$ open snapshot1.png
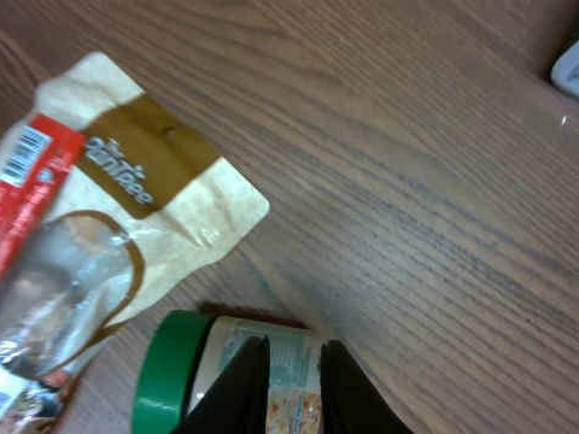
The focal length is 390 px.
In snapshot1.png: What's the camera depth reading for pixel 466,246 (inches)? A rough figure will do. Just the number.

9

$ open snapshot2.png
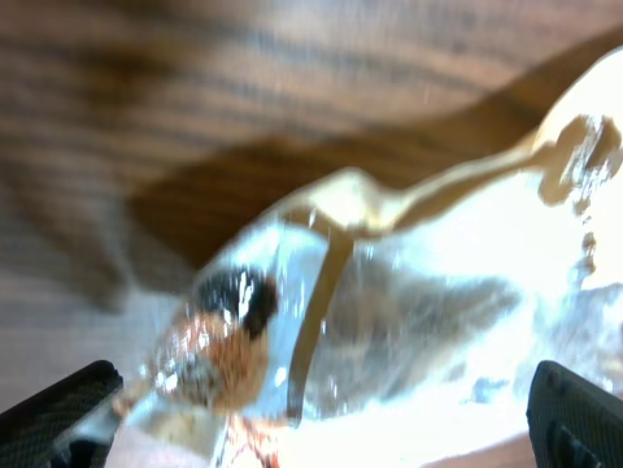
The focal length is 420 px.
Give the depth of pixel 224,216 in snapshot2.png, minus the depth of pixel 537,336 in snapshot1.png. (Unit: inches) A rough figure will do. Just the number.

-5

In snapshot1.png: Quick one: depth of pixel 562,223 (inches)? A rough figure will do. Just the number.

9

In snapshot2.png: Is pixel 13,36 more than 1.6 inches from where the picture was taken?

Yes

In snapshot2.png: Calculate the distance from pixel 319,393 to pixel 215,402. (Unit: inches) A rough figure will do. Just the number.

1

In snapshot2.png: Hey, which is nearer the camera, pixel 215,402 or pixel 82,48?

pixel 82,48

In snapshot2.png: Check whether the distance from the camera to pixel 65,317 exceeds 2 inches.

Yes

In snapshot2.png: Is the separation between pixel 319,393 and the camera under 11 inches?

Yes

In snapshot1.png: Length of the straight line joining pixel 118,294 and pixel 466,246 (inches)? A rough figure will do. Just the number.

8

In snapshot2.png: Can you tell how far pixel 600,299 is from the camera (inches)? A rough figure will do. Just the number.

5

